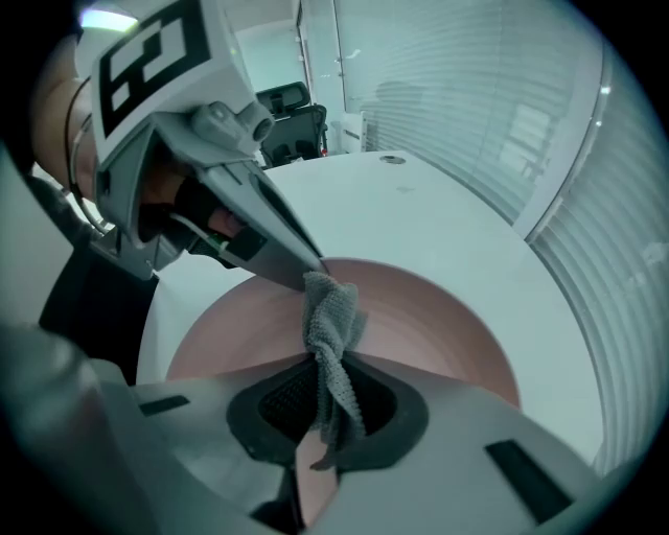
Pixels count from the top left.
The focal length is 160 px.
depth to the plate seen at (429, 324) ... 10 centimeters
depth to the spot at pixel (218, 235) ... 7 centimeters
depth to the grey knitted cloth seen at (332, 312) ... 10 centimeters
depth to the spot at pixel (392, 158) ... 35 centimeters
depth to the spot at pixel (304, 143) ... 85 centimeters
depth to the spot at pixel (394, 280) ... 11 centimeters
